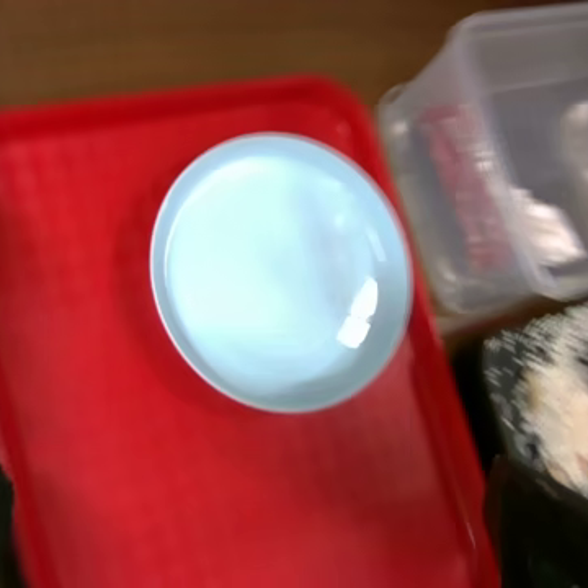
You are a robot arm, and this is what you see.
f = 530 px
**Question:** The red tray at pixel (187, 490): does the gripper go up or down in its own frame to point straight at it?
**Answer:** Down.

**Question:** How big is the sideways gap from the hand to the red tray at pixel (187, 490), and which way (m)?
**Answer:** 0.037 meters left.

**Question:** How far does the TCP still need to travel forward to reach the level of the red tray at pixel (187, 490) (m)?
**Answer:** Approximately 0.166 meters.

